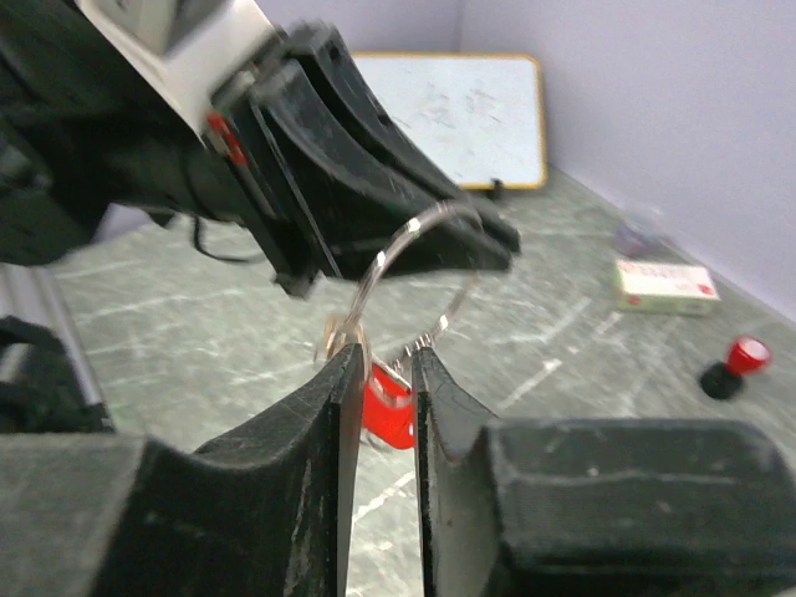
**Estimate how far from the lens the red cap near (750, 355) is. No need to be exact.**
48 cm

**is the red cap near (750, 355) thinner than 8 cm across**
yes

